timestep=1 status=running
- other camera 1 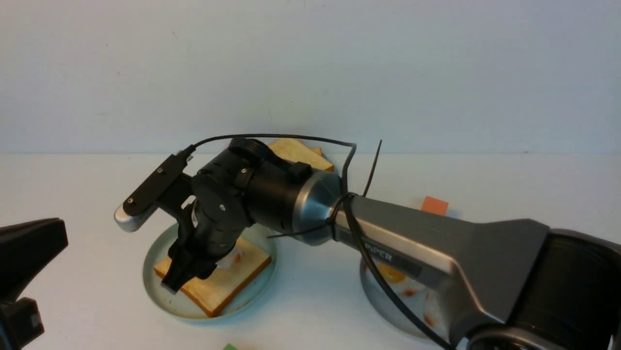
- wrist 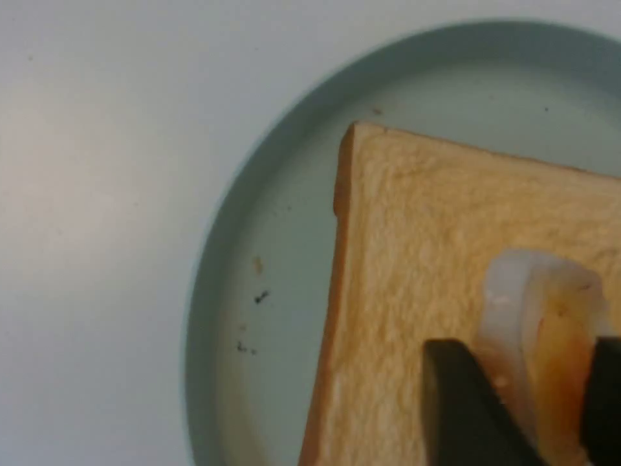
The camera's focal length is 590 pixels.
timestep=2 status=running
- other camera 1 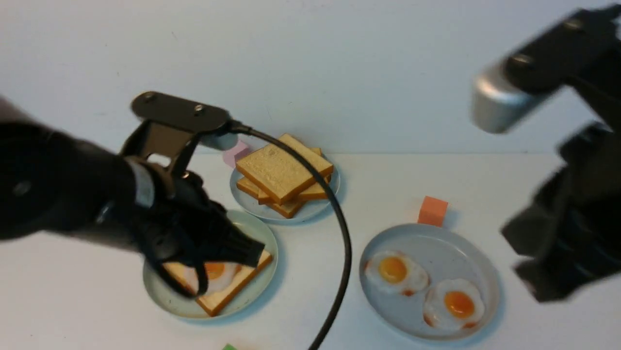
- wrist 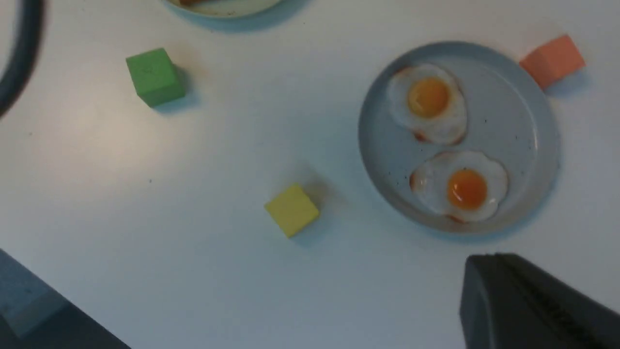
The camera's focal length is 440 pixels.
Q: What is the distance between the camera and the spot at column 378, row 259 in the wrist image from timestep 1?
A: Around 14.1 cm.
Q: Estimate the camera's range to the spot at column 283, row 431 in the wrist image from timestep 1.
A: The depth is 17.1 cm.
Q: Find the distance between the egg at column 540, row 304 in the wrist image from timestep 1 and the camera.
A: 13.4 cm from the camera.
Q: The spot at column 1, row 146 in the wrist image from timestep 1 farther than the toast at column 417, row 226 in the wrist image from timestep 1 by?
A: By about 4.5 cm.
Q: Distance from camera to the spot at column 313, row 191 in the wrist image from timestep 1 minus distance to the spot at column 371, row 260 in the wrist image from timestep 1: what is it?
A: by 3.8 cm
